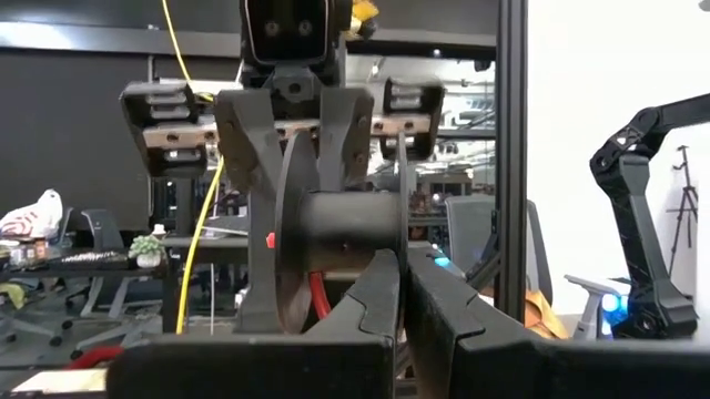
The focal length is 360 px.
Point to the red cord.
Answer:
[320,290]

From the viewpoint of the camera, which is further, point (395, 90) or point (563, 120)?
point (563, 120)

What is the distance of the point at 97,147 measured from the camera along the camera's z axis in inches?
115.09

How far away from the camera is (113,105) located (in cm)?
292.5

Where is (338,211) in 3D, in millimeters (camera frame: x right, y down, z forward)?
(-6, 3, 118)

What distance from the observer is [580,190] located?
266.8 cm

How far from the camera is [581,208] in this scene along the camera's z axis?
2655mm

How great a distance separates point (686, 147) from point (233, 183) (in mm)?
3392

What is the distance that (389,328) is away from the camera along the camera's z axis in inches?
2.36

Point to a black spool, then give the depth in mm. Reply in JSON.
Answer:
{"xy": [334, 233], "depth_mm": 115}

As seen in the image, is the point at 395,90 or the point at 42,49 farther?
the point at 42,49

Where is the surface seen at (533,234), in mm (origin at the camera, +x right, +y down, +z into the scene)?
(774, 139, 1585)

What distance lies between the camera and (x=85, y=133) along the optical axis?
290.8 cm

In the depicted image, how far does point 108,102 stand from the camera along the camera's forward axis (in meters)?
2.920

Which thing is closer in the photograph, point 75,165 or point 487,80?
point 75,165

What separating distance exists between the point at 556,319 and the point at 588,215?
1.619m

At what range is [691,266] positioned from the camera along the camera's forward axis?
98.87 inches

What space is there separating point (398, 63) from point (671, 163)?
2.298m

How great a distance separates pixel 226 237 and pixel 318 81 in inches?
32.37
